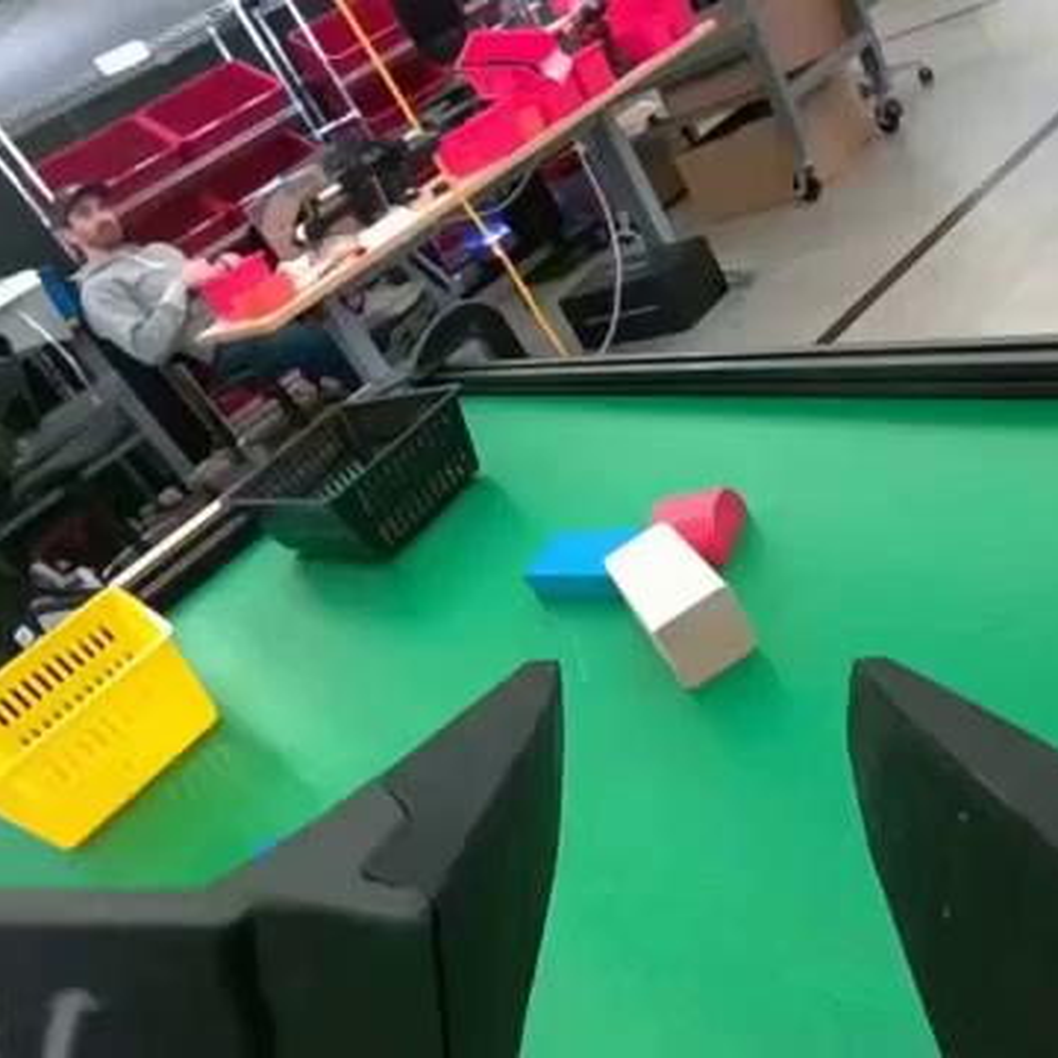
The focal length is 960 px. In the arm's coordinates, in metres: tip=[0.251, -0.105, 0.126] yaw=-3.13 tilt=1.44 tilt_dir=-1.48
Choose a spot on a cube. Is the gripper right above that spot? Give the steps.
Cube: at (680, 601)
Spot straight below the gripper: below the picture
Gap right in the picture ~ -0.042 m
Gap up in the picture ~ 0.185 m
Picture right, in the arm's axes = (cos(yaw), sin(yaw)) = (cos(-3.13), sin(-3.13)) = (-1.000, -0.012)
Picture up, in the arm's axes = (-sin(yaw), cos(yaw)) = (0.012, -1.000)
Move = gap right * picture right + gap up * picture up = -0.042 * (-1.000, -0.012) + 0.185 * (0.012, -1.000) = (0.044, -0.184) m
New position = tip + move = (0.251, -0.105) + (0.044, -0.184) = (0.295, -0.289) m
Length of the move = sqrt(0.044**2 + (-0.184)**2) = 0.189 m
Lined up (within 0.02 m)? 0.189 >= 0.02, so no
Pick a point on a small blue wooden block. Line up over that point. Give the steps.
Small blue wooden block: at (568, 574)
Spot straight below the gripper: below the picture
Gap right in the picture ~ -0.095 m
Gap up in the picture ~ 0.260 m
Picture right, in the arm's axes = (cos(yaw), sin(yaw)) = (cos(-3.13), sin(-3.13)) = (-1.000, -0.012)
Picture up, in the arm's axes = (-sin(yaw), cos(yaw)) = (0.012, -1.000)
Move = gap right * picture right + gap up * picture up = -0.095 * (-1.000, -0.012) + 0.260 * (0.012, -1.000) = (0.098, -0.259) m
New position = tip + move = (0.251, -0.105) + (0.098, -0.259) = (0.349, -0.364) m
Length of the move = sqrt(0.098**2 + (-0.259)**2) = 0.277 m
Lined up before moving (within 0.02 m)? 0.277 >= 0.02, so no
